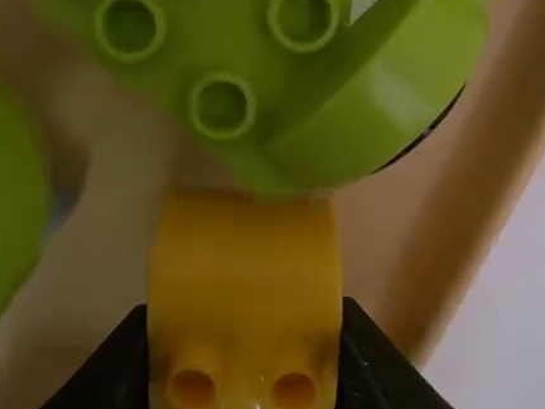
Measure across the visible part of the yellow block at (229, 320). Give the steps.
Real span ≈ 3.1 cm
Edges: (148, 320), (341, 320)
Span in pixels = 341 - 148 = 193 px
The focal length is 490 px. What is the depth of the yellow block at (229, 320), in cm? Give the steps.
Depth = focal length · real span / span in pixels = 490 · 3.1 / 193 = 7.9 cm
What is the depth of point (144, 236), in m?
0.099
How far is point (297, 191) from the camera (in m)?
0.074
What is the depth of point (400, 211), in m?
0.098
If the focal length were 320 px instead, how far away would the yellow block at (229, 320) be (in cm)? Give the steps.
Depth = focal length · real span / span in pixels = 320 · 3.1 / 193 = 5.1 cm
